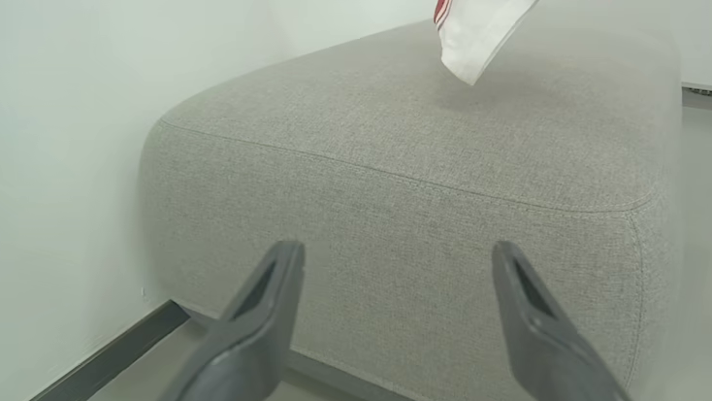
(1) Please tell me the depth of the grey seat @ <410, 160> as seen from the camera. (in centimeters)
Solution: 39.2
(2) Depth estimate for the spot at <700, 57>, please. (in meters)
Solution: 1.551
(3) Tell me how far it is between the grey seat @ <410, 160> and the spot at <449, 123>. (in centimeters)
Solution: 5.7
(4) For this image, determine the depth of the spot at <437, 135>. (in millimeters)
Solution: 408
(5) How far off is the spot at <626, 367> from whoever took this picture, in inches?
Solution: 13.4
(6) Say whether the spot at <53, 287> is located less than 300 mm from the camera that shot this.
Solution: No.
